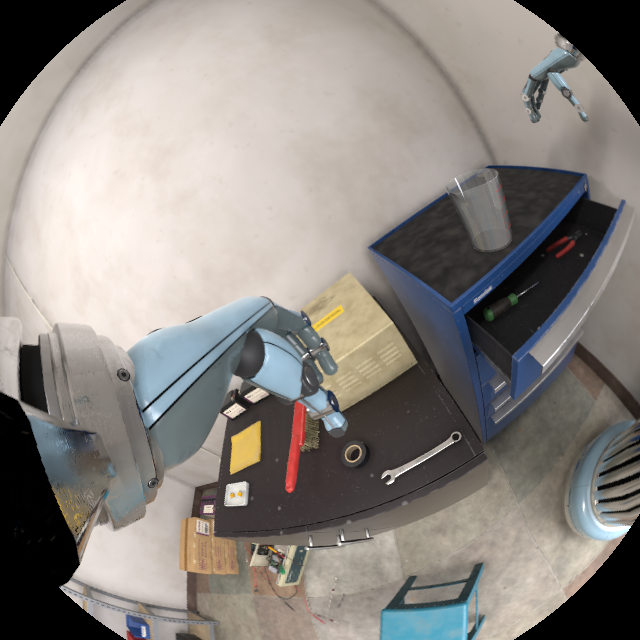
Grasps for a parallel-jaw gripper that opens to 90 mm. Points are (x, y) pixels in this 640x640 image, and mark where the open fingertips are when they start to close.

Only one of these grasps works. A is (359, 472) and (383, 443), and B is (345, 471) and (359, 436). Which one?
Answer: B

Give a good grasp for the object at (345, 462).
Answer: [[347, 470], [365, 439]]

